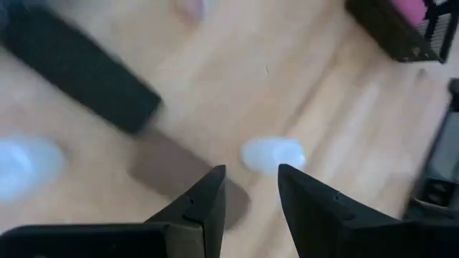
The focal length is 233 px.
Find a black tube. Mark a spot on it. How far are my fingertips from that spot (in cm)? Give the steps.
Where the fingertips would meet: at (252, 172), depth ≈ 11.0 cm
Black tube: at (78, 71), depth ≈ 16.9 cm
Forward = object depth − fingertip depth = 16.9 − 11.0 = 5.9 cm
Right of the fingertips ≈ -12.2 cm
Down from the fingertips ≈ -6.3 cm
Total distance = √(forward² + right² + down²) = √(5.9² + (-12.2)² + (-6.3)²) = 14.9 cm
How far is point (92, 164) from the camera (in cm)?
18.4
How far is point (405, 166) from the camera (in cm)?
35.2
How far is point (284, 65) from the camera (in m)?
0.265
